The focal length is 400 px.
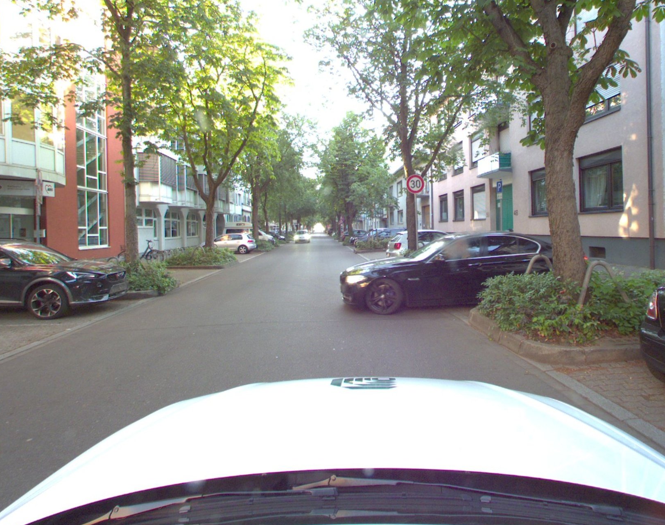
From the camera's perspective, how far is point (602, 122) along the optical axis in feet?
38.3

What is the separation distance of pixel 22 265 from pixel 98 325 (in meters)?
2.19

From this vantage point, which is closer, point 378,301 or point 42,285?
point 378,301

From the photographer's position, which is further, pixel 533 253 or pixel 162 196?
pixel 162 196

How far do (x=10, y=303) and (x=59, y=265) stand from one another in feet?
3.41

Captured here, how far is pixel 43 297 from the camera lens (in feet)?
26.9

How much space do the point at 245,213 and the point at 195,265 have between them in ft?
139

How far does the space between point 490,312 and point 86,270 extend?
7.70 metres

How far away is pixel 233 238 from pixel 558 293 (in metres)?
26.1

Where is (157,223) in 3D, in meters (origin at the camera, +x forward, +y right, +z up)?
(27.92, -11.80, 2.74)

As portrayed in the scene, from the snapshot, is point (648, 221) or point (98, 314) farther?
point (648, 221)

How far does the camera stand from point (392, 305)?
7.23 metres

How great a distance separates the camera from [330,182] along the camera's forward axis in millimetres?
40151

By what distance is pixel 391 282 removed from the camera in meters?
7.22

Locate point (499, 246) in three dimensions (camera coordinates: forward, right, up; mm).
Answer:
(7197, 3144, 298)

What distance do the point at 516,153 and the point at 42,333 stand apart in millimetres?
17552

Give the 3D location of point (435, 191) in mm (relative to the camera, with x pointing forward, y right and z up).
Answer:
(29994, 8107, 5470)

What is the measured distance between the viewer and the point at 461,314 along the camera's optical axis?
22.8ft

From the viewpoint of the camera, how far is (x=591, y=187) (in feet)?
43.3

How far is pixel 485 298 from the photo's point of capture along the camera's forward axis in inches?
236

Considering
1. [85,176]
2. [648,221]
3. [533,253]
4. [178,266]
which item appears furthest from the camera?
[85,176]

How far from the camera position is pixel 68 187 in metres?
18.2

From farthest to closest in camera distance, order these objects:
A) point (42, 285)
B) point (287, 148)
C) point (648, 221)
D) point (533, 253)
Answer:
1. point (287, 148)
2. point (648, 221)
3. point (42, 285)
4. point (533, 253)
